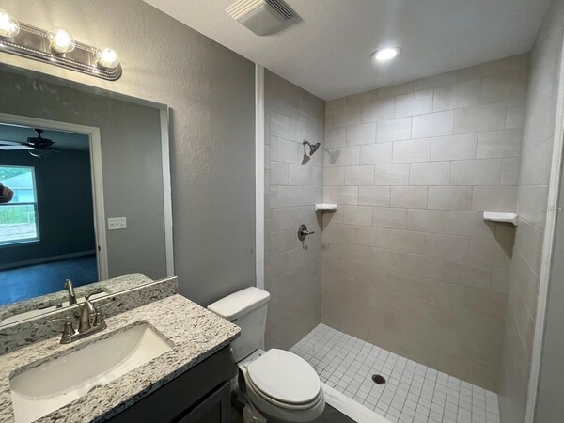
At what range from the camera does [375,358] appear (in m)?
2.15

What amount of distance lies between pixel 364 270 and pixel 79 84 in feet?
7.70

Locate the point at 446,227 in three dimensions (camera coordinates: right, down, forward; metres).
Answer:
(1.26, 0.12, 1.88)

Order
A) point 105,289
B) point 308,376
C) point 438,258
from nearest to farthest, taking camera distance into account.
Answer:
point 105,289 → point 308,376 → point 438,258

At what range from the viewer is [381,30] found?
1.33 m

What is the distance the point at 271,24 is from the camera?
1234mm

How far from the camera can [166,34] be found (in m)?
1.22

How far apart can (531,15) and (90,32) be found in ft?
6.80

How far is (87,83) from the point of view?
100cm

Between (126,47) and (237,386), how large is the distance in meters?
2.11

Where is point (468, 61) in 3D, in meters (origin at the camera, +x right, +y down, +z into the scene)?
(1.26, -1.02, 1.65)

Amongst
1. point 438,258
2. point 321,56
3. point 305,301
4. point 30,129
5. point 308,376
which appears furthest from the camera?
point 305,301

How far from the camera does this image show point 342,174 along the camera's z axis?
235 cm

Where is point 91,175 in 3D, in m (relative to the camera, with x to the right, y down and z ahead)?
(-0.85, -0.16, 1.06)

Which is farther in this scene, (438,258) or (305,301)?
(305,301)

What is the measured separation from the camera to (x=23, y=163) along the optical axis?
89 centimetres

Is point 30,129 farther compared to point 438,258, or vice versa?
point 438,258

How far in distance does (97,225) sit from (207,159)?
2.15 feet

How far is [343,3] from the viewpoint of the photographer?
1.13 metres

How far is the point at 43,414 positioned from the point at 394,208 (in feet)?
7.46

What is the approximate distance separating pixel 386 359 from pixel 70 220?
8.12ft

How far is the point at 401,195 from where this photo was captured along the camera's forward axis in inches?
80.6

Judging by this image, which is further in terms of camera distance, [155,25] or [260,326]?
[260,326]
